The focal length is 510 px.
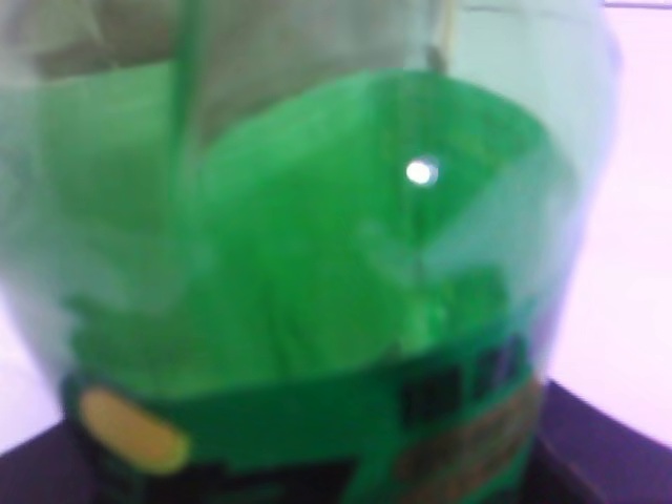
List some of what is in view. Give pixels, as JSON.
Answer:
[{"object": "green bottle", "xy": [315, 261]}]

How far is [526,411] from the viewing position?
75 millimetres

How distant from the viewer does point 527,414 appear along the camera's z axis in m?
0.07

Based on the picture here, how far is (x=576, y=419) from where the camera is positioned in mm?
72
